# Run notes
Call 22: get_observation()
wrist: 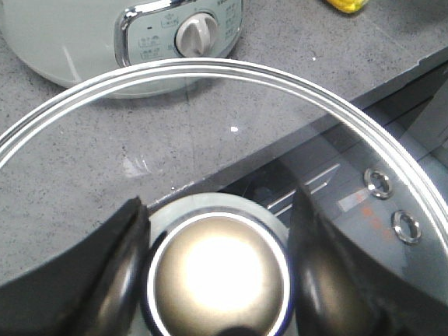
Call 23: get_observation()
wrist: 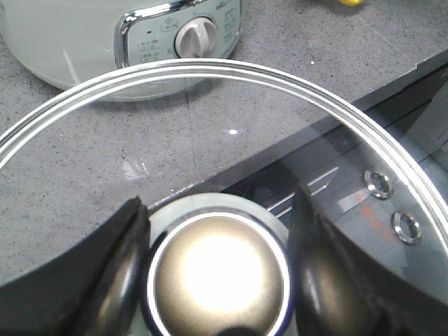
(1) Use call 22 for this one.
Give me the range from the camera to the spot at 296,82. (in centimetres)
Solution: Around 18.5 centimetres
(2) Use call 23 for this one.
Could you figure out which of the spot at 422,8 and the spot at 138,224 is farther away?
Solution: The spot at 422,8
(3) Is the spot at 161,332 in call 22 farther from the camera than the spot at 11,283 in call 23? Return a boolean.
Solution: True
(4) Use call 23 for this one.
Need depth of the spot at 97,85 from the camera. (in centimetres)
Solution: Around 16.6 centimetres
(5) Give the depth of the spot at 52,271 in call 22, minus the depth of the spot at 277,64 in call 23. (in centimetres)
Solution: -34.9 centimetres
